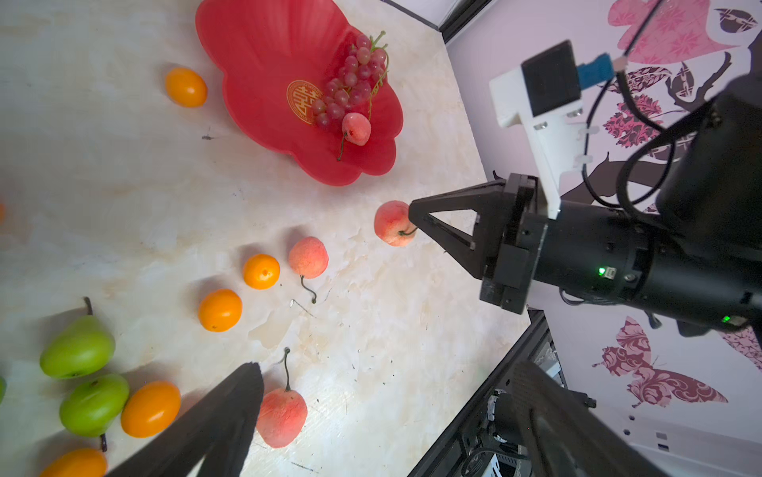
Suppose the peach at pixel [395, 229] slid a tiny bit left within the picture. Would its on-screen distance from the green pear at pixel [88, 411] grow?
=> no
If I put my fingers on the left side of the peach, from the camera's view, are they between the peach and the green pear?
=> yes
